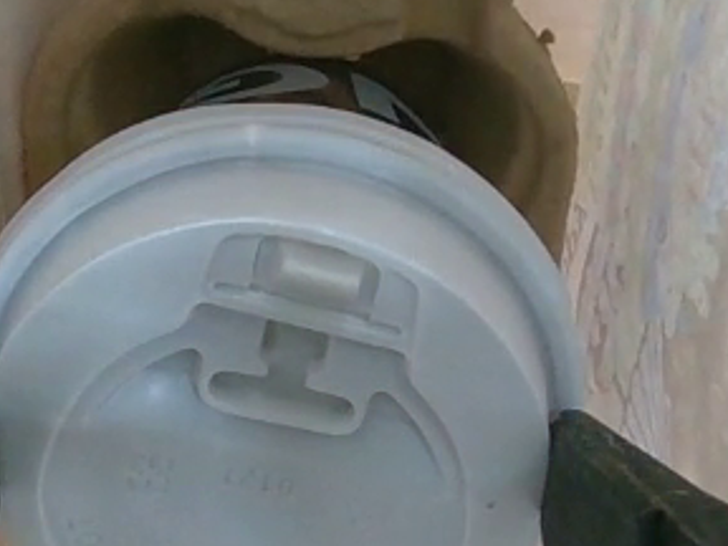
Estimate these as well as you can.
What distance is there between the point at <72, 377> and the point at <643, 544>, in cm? 7.0 centimeters
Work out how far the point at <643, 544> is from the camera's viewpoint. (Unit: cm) 10.1 centimeters
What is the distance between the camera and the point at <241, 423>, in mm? 134 millimeters
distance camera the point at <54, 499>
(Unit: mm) 139 millimeters
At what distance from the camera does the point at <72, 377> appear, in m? 0.132 meters
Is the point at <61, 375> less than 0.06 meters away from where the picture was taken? No
